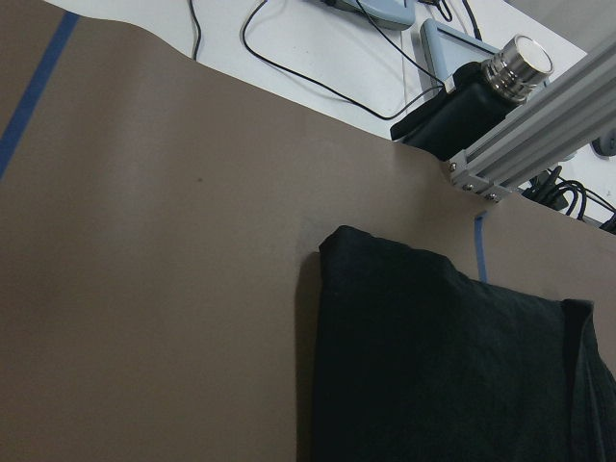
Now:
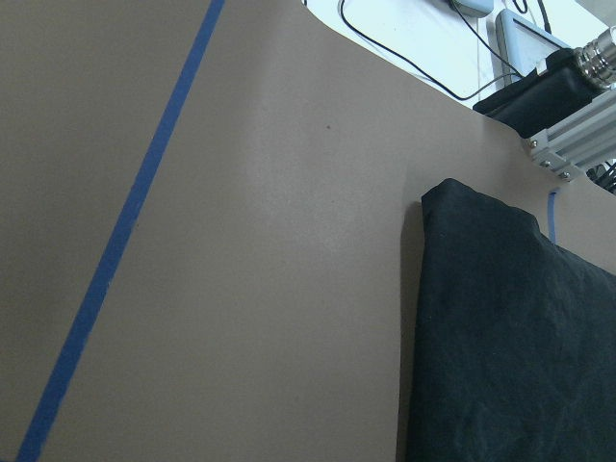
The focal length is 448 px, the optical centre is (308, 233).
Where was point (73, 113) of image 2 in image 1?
[26, 140]
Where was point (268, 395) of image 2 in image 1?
[231, 412]
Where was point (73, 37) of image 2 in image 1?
[26, 64]
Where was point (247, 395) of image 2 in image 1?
[210, 413]
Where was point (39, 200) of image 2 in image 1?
out of view
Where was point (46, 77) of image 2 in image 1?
out of view
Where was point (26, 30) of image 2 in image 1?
out of view
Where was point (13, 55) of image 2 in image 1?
out of view
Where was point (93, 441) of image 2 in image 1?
out of view
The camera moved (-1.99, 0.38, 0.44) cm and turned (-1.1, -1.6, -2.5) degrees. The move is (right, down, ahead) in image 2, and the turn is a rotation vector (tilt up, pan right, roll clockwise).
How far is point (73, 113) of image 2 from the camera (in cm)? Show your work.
Match in image 1: (26, 140)
Lens distortion: small
Corrected for the turn = (26, 140) rotated by (1.1, 1.6, 2.5) degrees = (46, 121)
Parallax in x = 46 − 73 = -27 px
Pixels from centre = 46 − 308 = -262 px
Depth = (focal length × move right − pixels from centre × move ahead) ÷ parallax = (448 × (-1.99) − (-262) × 0.44) ÷ (-27) = (-891.52 − (-115.28)) ÷ (-27) = -776.24 ÷ (-27) = 28.7 cm
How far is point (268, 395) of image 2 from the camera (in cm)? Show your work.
Match in image 1: (231, 412)
Lens distortion: small
Corrected for the turn = (231, 412) rotated by (1.1, 1.6, 2.5) degrees = (237, 398)
Parallax in x = 237 − 268 = -31 px
Pixels from centre = 237 − 308 = -71 px
Depth = (focal length × move right − pixels from centre × move ahead) ÷ parallax = (448 × (-1.99) − (-71) × 0.44) ÷ (-31) = (-891.52 − (-31.24)) ÷ (-31) = -860.28 ÷ (-31) = 27.8 cm
